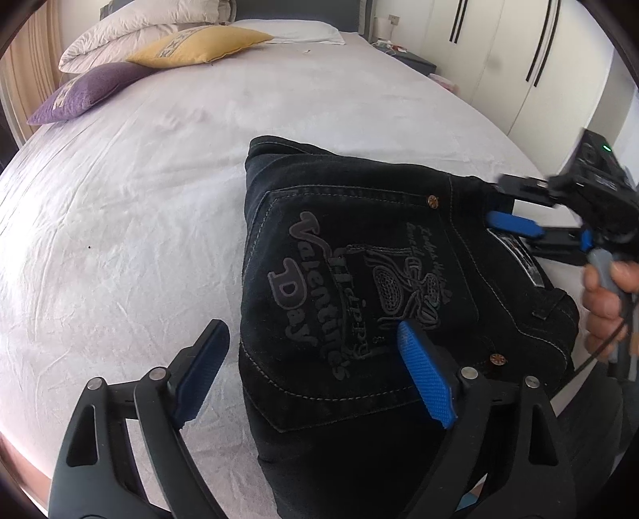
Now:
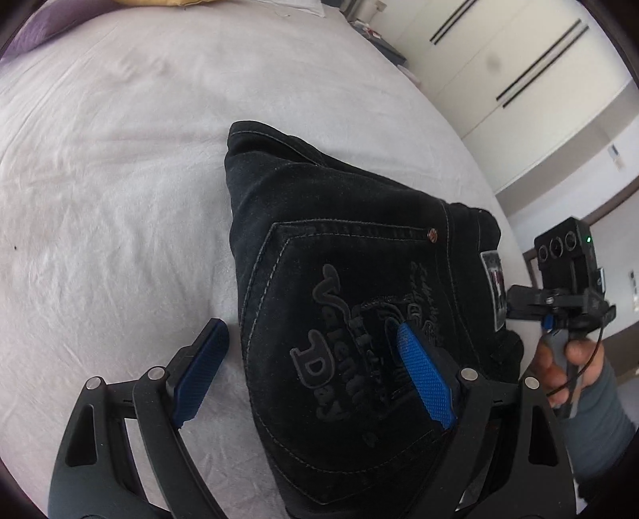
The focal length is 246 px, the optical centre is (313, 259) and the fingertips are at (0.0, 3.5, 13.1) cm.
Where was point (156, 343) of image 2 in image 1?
[184, 297]
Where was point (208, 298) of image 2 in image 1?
[231, 264]
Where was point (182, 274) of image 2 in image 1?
[214, 250]
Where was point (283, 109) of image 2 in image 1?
[304, 130]
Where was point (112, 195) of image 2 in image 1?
[166, 207]
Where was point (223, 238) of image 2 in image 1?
[244, 222]
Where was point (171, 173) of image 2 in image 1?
[211, 188]
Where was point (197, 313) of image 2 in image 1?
[220, 275]
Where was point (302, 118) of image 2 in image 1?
[320, 134]
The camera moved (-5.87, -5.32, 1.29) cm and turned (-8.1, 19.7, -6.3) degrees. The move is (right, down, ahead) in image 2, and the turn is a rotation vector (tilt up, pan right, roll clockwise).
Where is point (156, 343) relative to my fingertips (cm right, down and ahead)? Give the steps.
In image 1: (184, 297)
Lens distortion: too large to triangulate
Depth ≈ 11.5 cm
Right of the camera ≈ -9.1 cm
Down from the camera ≈ 4.9 cm
Offset = (right, down, depth) - fingertips = (-9.1, 4.9, 11.5) - (0.0, 3.5, 13.1) = (-9.1, 1.4, -1.6) cm
If I closed now, would that point be between the fingertips? no
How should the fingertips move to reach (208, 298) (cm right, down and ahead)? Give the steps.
In image 1: (231, 264)
Lens distortion: small
Corrected for the turn = (231, 264) rotated by (8.1, -19.7, 6.3) degrees = (120, 210)
Disparity in x = 120 - 208 = -88 px
Pixels from centre = 120 - 313 = -193 px
Depth = (focal length · move right - pixels from centre · move ahead) / disparity = (246 · (-5.87) - (-193) · 1.29) / (-88) = (-1444.02 - (-248.97)) / (-88) = -1195.05 / (-88) = 13.6 cm
Right of the camera ≈ -6.2 cm
Down from the camera ≈ 2.4 cm
Offset = (right, down, depth) - fingertips = (-6.2, 2.4, 13.6) - (0.0, 3.5, 13.1) = (-6.2, -1.1, 0.5) cm
If I closed now, would that point be between the fingertips? no
